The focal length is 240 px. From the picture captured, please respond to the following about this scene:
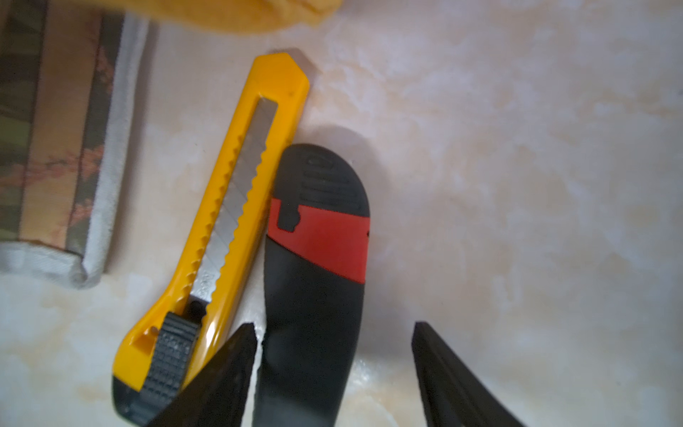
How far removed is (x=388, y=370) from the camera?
0.104 metres

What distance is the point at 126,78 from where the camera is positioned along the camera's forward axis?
10.3 cm

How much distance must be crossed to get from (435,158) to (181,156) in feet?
0.362

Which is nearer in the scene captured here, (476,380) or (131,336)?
(476,380)

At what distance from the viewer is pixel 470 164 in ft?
0.333

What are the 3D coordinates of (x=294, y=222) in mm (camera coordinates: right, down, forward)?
(-15, 6, 88)

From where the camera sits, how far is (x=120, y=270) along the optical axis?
10.7 centimetres

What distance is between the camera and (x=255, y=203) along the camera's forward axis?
9.5 cm

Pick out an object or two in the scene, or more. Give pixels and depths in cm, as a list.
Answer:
- black-and-red knife [318,277]: 8.7 cm
- yellow knife [221,207]: 9.7 cm

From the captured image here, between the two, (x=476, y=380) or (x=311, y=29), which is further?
(x=311, y=29)

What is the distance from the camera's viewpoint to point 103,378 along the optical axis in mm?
109

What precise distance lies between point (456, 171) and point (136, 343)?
0.478 feet

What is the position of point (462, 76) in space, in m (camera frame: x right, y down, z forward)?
(0.055, -0.051, 0.101)

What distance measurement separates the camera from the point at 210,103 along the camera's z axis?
104 mm

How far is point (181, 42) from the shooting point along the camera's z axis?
0.340 ft

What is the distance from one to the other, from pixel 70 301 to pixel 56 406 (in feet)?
0.153

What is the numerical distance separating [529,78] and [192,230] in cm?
15.2
